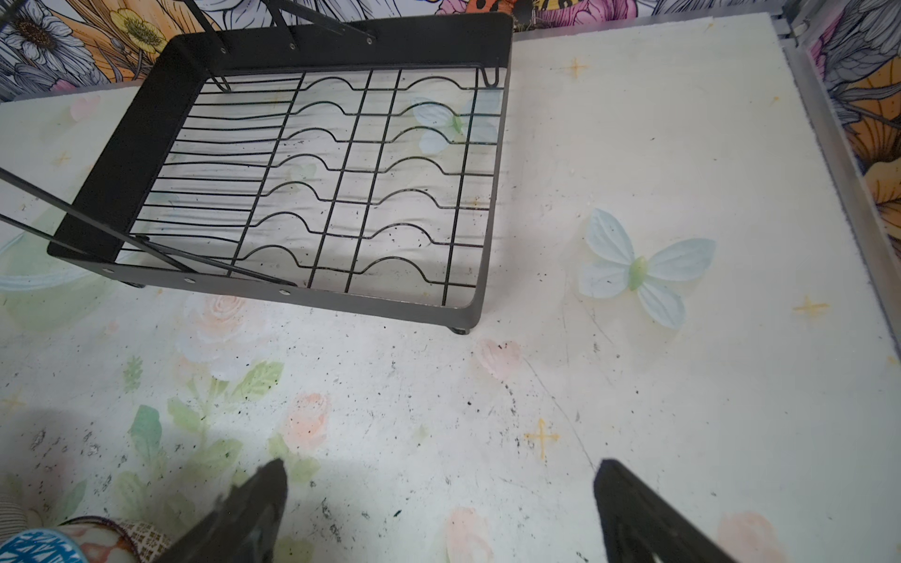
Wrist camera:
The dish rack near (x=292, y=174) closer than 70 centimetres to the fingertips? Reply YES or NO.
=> YES
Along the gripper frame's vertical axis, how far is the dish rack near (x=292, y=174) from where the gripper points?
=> 4.6 centimetres up
